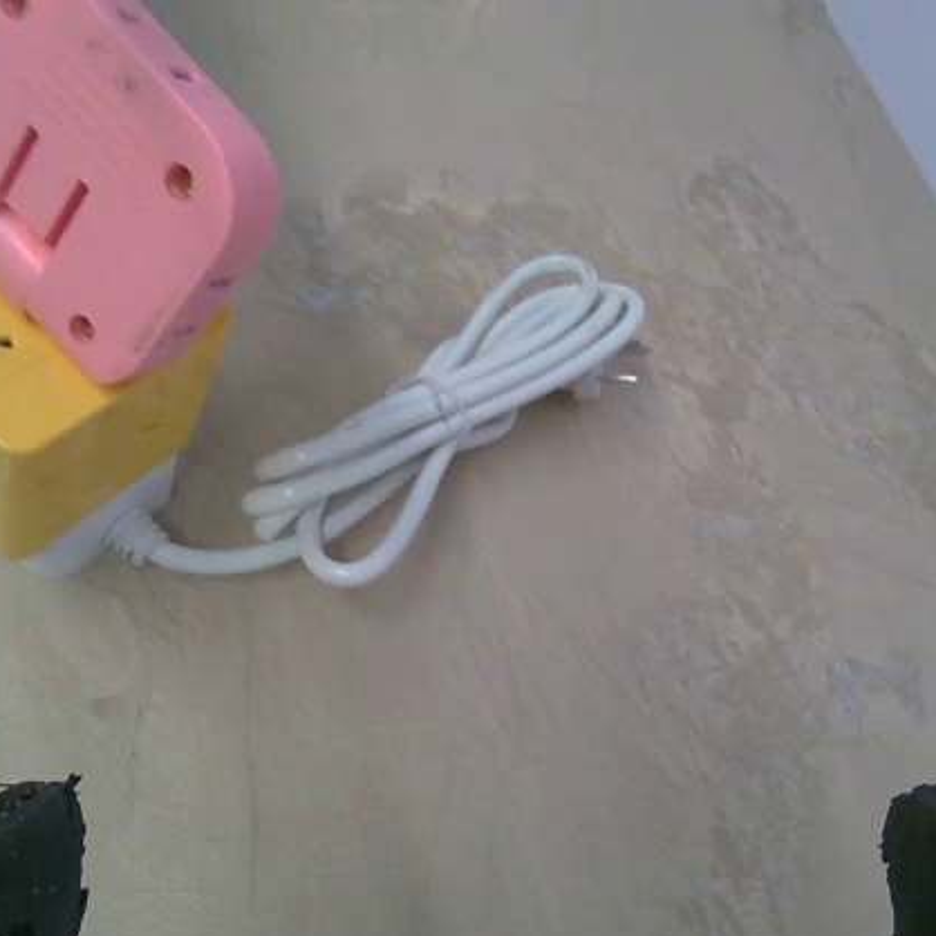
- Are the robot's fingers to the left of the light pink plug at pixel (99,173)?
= Nope
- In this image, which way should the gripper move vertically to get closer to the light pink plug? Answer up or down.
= up
